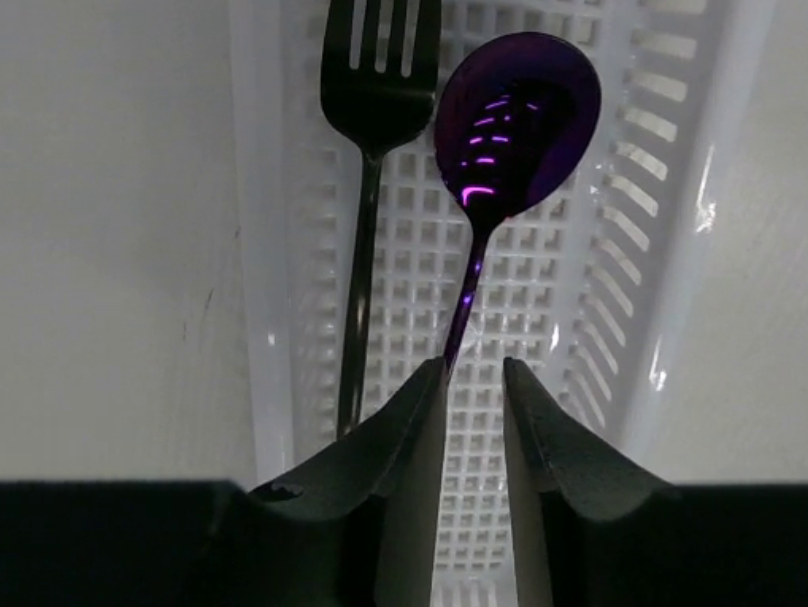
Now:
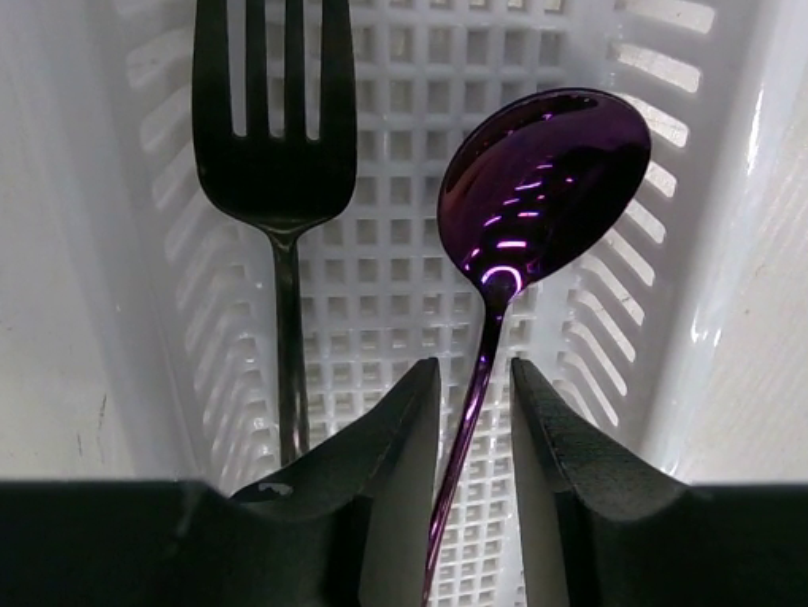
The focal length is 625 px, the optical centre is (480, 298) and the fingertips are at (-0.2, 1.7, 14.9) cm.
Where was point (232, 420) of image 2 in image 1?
[304, 325]
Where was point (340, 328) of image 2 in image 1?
[404, 248]
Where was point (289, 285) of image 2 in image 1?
[370, 204]
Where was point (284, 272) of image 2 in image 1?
[369, 191]
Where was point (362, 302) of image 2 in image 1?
[424, 228]
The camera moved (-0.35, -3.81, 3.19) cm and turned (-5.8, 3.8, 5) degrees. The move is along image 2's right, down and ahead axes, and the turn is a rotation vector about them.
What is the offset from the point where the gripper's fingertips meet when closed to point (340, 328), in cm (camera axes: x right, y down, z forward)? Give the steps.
In image 1: (404, 248)
Lens distortion: small
With the camera's turn undone = (404, 248) rotated by (5.8, -3.8, -5) degrees = (353, 192)
Disparity in y = 192 - 328 = -136 px
Pixels from centre = 192 - 298 = -106 px
Depth = (focal length · move down - pixels from centre · move ahead) / disparity = (625 · (-3.81) - (-106) · 3.19) / (-136) = (-2381.25 - (-338.14)) / (-136) = -2043.11 / (-136) = 15.0 cm
Right of the camera = (x - centre x) · depth / focal length = (340 - 480) · 15.0 / 625 = -3.4 cm
Down from the camera = (y - centre y) · depth / focal length = (328 - 298) · 15.0 / 625 = 0.7 cm
Offset = (right, down, depth) - fingertips = (-3.4, 0.7, 15.0) - (-0.2, 1.7, 14.9) = (-3.2, -1.0, 0.1) cm
Between the fingers? maybe
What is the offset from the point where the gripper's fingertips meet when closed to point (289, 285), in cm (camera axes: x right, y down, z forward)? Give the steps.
In image 1: (370, 204)
Lens distortion: small
With the camera's turn undone = (370, 204) rotated by (5.8, -3.8, -5) degrees = (313, 148)
Disparity in y = 148 - 285 = -137 px
Pixels from centre = 148 - 298 = -150 px
Depth = (focal length · move down - pixels from centre · move ahead) / disparity = (625 · (-3.81) - (-150) · 3.19) / (-137) = (-2381.25 - (-478.5)) / (-137) = -1902.75 / (-137) = 13.9 cm
Right of the camera = (x - centre x) · depth / focal length = (289 - 480) · 13.9 / 625 = -4.2 cm
Down from the camera = (y - centre y) · depth / focal length = (285 - 298) · 13.9 / 625 = -0.3 cm
Offset = (right, down, depth) - fingertips = (-4.2, -0.3, 13.9) - (-0.2, 1.7, 14.9) = (-4.0, -2.0, -1.0) cm
Between the fingers? no
